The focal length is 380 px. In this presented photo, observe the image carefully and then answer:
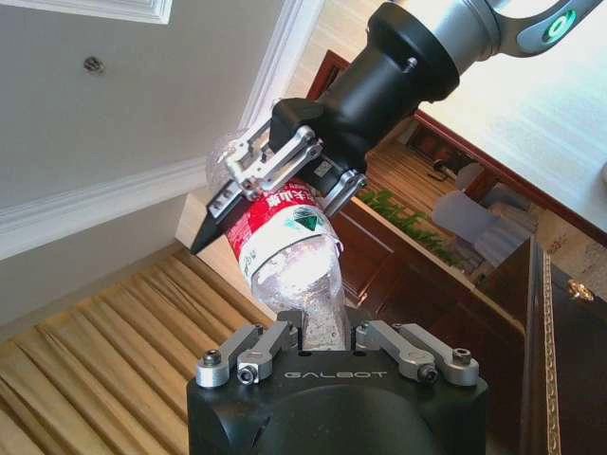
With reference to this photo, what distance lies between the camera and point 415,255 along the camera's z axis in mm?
2194

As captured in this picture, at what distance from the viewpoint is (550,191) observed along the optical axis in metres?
1.731

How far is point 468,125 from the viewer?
1808mm

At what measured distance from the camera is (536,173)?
1734 mm

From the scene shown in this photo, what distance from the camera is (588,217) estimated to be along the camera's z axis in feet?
5.572

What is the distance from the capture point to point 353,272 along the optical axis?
7.657 ft

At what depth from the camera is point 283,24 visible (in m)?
2.174

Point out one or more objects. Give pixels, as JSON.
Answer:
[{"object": "bottle", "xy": [290, 251]}]
